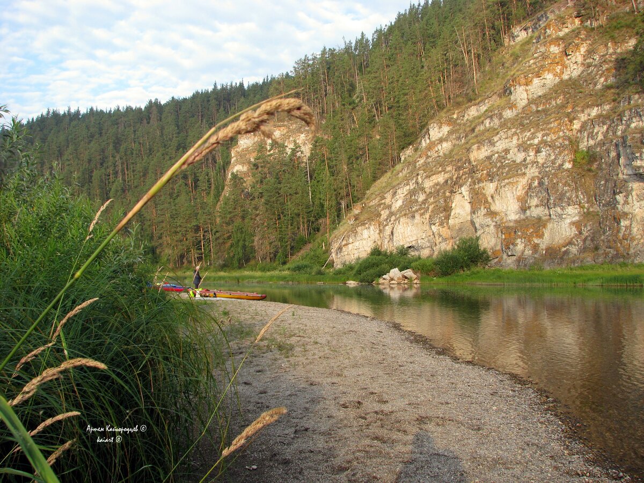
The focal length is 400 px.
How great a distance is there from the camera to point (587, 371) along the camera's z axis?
1023 centimetres

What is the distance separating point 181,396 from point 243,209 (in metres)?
70.6

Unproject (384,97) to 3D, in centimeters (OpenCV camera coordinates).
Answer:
(1070, -2456, 6925)

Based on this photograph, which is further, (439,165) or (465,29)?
(465,29)

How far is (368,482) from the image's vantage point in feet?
17.0

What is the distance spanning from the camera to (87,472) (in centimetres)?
328

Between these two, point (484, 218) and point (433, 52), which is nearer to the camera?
point (484, 218)

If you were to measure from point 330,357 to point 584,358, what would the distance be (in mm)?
7153

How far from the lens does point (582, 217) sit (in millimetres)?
32781

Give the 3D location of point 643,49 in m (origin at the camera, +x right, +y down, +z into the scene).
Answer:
(27.08, -16.19, 34.06)

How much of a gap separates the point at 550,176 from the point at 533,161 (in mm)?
2503

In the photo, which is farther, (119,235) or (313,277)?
(313,277)

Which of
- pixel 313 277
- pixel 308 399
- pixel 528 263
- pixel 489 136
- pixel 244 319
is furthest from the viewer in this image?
pixel 313 277

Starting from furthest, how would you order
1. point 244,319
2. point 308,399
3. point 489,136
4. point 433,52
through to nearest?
point 433,52, point 489,136, point 244,319, point 308,399

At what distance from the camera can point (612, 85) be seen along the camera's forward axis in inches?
1420

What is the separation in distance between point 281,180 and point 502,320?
59.8 m

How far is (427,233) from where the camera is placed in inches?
1693

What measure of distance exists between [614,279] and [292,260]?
141 ft

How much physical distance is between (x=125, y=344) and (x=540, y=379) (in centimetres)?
970

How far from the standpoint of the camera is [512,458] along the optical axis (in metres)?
6.02

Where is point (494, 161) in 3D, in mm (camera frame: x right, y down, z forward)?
(16825, -7824, 39469)

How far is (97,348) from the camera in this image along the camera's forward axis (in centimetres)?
352

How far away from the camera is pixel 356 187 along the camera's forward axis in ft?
199
